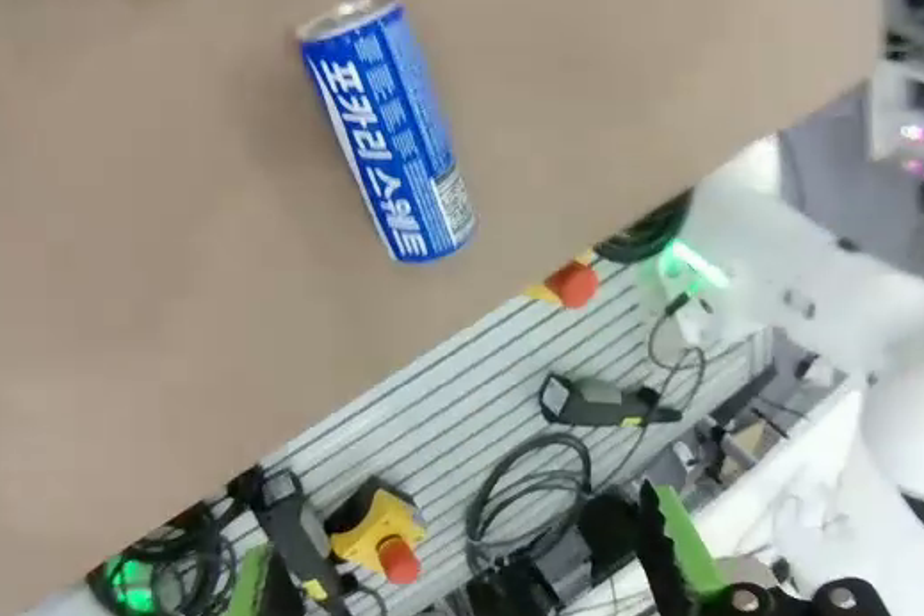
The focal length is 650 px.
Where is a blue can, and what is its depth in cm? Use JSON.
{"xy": [364, 57], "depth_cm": 26.0}
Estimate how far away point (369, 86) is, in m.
0.268
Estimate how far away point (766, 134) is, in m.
0.457
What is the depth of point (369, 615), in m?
0.818
